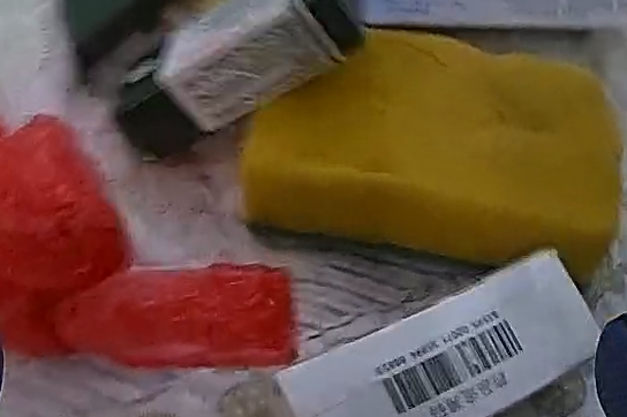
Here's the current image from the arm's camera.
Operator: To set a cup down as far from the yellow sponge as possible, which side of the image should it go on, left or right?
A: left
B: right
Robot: A
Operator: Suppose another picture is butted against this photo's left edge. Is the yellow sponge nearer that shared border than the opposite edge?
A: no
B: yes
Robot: A
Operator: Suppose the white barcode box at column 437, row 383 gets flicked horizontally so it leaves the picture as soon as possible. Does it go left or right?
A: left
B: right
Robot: B
